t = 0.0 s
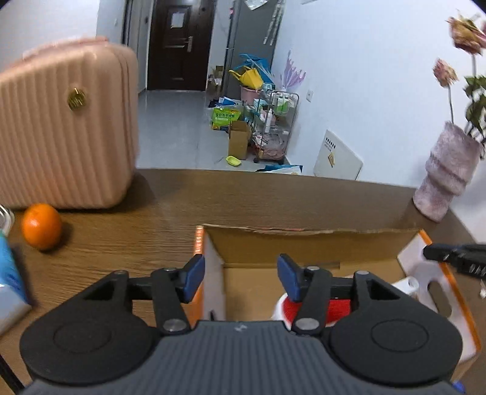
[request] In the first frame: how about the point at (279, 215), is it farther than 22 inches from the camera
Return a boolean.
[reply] false
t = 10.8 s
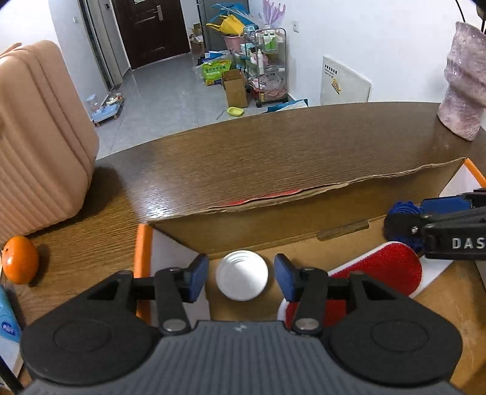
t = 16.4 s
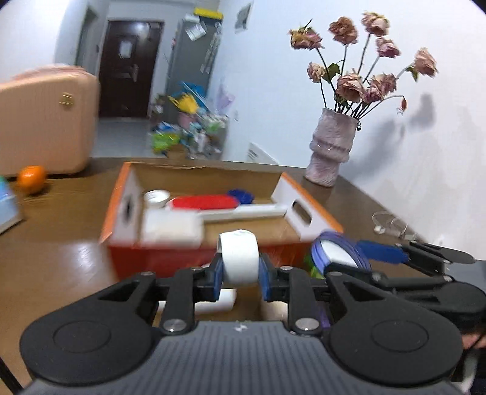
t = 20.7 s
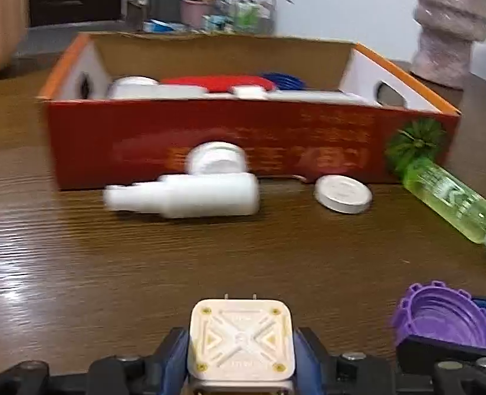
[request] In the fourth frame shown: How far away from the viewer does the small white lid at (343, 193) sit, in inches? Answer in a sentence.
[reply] It's 12.7 inches away.
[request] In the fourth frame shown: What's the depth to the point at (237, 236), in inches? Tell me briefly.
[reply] Looks like 11.1 inches.
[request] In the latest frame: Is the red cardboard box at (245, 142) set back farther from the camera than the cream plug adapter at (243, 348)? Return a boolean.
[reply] true
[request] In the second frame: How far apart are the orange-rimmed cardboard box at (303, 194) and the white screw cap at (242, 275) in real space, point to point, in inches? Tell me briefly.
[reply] 3.0 inches
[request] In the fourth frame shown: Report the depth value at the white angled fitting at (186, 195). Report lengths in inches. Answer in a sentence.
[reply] I'd say 11.0 inches.
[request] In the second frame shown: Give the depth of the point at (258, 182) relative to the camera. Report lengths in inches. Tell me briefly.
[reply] About 9.9 inches.
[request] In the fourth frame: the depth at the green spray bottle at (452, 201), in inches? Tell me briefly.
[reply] Depth: 12.0 inches.
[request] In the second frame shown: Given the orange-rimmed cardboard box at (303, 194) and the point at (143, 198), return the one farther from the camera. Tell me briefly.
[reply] The point at (143, 198).
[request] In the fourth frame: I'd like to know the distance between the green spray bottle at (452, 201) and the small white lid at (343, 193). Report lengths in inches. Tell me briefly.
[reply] 3.3 inches
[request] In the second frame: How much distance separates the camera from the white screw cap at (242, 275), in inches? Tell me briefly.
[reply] 6.7 inches or so.
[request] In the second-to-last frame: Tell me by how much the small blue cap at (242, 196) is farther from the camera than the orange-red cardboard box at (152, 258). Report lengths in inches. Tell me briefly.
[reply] Around 9.2 inches, I think.
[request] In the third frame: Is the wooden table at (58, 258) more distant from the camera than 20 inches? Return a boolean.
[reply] false
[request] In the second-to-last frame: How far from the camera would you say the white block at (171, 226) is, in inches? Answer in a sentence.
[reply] I'd estimate 11.7 inches.
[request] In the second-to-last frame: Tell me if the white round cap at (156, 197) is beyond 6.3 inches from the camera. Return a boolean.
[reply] true
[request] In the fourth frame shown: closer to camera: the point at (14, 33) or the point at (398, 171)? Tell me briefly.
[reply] The point at (398, 171).
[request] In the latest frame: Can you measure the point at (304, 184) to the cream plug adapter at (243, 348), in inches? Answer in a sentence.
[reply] My estimate is 8.7 inches.
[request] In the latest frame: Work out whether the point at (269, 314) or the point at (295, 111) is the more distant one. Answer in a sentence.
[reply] The point at (295, 111), it's more distant.
